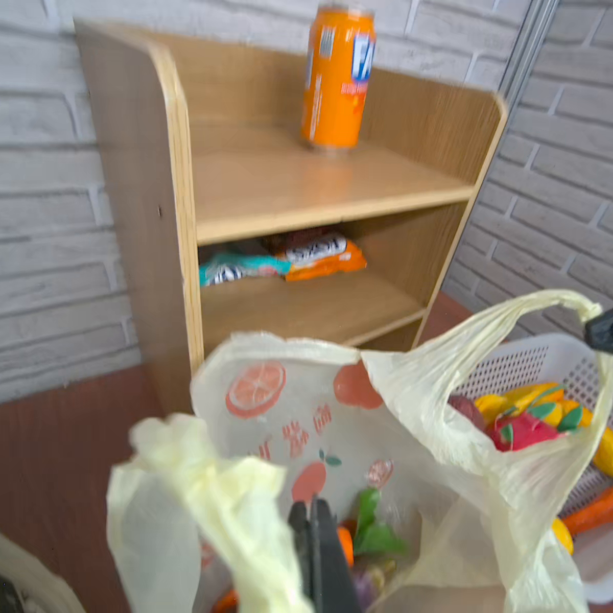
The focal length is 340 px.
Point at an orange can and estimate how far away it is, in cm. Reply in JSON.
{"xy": [342, 32], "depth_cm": 31.8}
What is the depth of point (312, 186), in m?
0.29
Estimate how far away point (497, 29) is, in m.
0.60
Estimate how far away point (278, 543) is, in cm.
8.2
